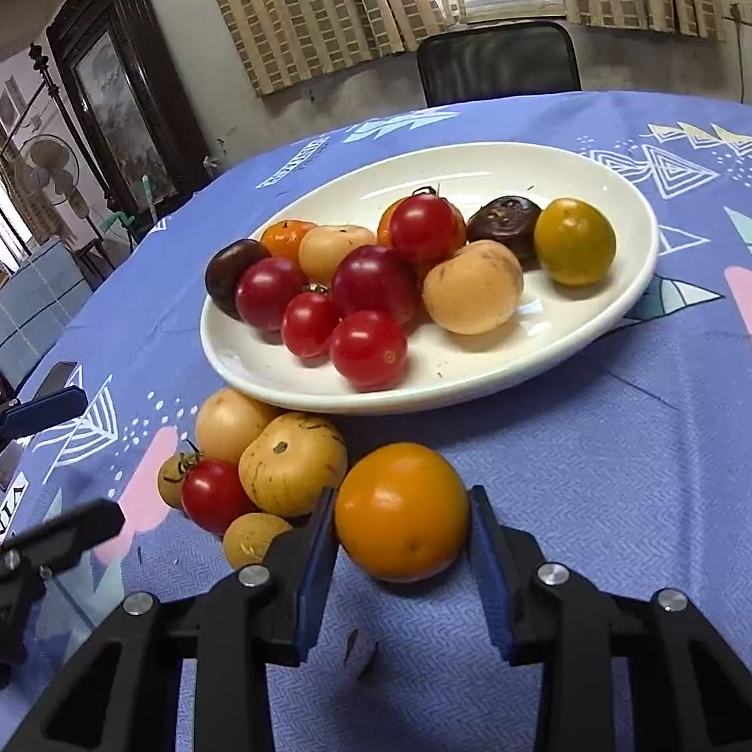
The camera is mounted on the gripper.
Query: how wide would u say the orange fruit is
Report lengths in cm.
Result: 4cm
